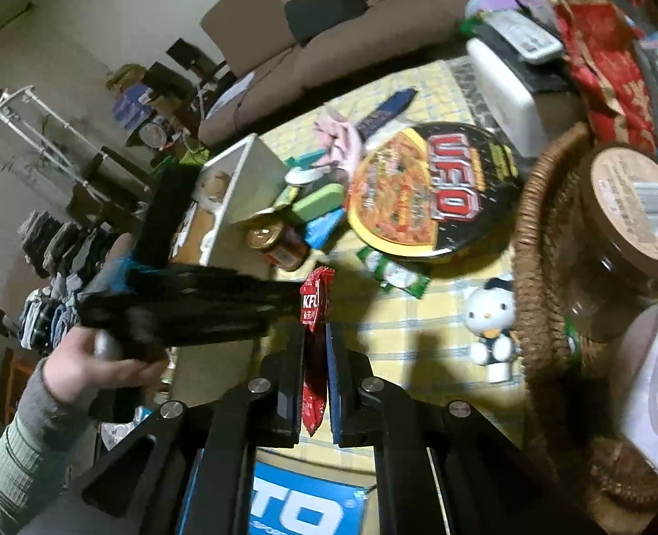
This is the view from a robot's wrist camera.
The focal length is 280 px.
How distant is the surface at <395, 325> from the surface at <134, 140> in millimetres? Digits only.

2271

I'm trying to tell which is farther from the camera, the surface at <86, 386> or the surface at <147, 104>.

surface at <147, 104>

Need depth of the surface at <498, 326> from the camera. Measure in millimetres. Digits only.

169

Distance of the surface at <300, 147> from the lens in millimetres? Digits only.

494

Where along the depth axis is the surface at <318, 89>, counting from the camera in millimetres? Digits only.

916

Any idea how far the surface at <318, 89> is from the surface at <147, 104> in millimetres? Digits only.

1455

